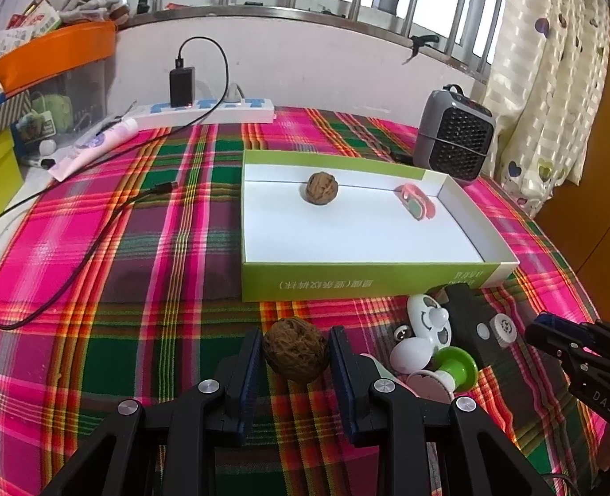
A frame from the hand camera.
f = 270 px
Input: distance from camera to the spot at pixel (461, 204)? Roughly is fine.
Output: It's 272 millimetres away.
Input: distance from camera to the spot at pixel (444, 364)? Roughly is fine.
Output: It's 131 millimetres away.
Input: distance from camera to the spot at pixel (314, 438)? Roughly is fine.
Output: It's 113 millimetres away.
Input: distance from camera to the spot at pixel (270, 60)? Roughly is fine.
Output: It's 474 millimetres away.
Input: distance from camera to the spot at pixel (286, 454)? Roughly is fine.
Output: It's 105 millimetres away.
